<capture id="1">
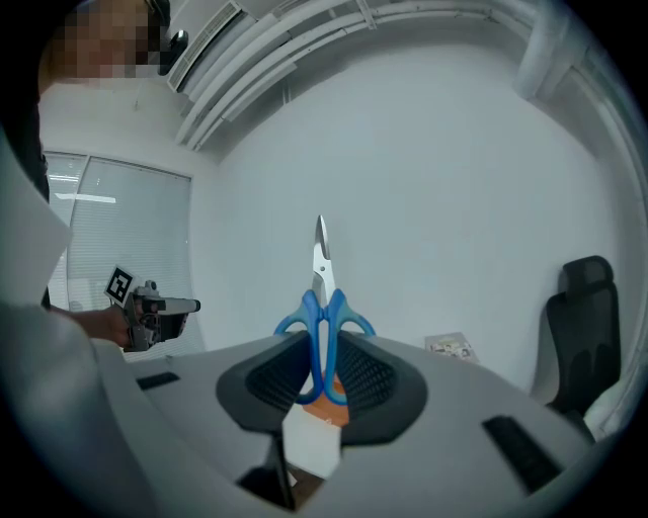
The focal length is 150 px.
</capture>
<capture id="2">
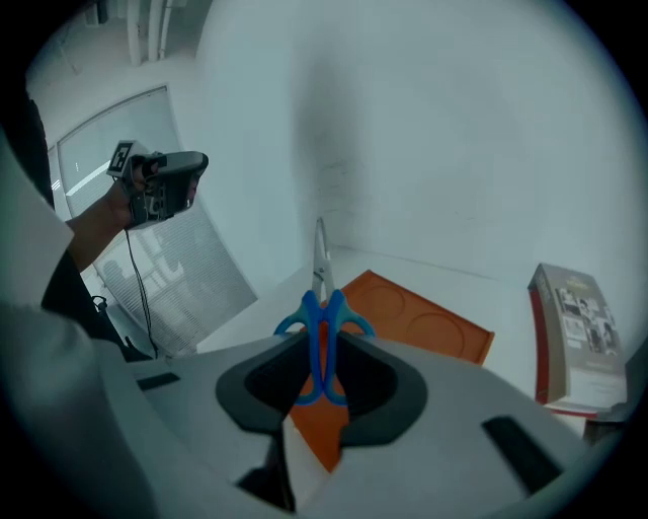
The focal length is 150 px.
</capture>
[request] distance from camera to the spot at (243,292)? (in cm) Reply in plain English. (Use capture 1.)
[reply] Seen from the camera, the spot at (243,292) lies at a depth of 117.3 centimetres.
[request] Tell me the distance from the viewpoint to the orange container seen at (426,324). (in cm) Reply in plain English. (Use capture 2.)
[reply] The estimated depth of the orange container seen at (426,324) from the camera is 18.7 centimetres.
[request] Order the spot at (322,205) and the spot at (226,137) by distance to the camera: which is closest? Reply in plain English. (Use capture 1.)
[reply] Comparing the spot at (322,205) and the spot at (226,137), the smaller distance from the camera belongs to the spot at (322,205).
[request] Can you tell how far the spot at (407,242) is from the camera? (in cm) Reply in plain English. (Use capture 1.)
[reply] The z-distance from the camera to the spot at (407,242) is 61.3 centimetres.
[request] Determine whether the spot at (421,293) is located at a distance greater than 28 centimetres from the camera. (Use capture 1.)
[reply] yes
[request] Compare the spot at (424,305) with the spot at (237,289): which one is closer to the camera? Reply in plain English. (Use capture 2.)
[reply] Weighing the spot at (424,305) against the spot at (237,289) for camera distance, the nearer is the spot at (424,305).
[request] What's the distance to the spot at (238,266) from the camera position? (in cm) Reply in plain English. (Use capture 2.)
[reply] The spot at (238,266) appears at a camera distance of 140.8 centimetres.
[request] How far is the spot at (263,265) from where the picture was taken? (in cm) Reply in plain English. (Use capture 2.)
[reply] The range from the camera to the spot at (263,265) is 131.3 centimetres.
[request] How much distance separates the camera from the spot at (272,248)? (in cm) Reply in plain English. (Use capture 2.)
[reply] The spot at (272,248) is at a depth of 107.6 centimetres.
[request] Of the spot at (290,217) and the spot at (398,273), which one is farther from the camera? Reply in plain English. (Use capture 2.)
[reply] Between the spot at (398,273) and the spot at (290,217), the more distant from the lens is the spot at (290,217).
